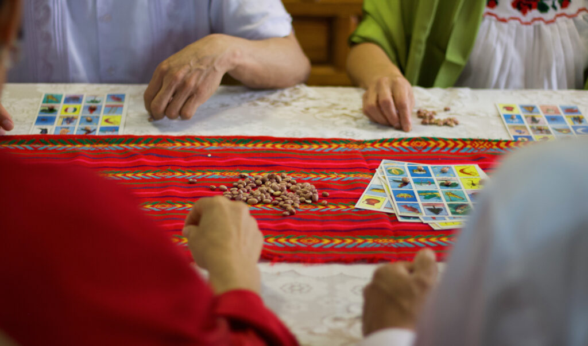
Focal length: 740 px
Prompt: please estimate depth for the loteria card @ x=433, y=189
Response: 102 cm

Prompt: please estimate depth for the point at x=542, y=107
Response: 128 cm

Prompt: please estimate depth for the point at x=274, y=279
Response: 86 cm

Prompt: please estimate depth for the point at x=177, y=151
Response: 110 cm

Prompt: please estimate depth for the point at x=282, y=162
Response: 108 cm

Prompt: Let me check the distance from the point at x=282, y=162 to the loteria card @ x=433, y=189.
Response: 22 cm

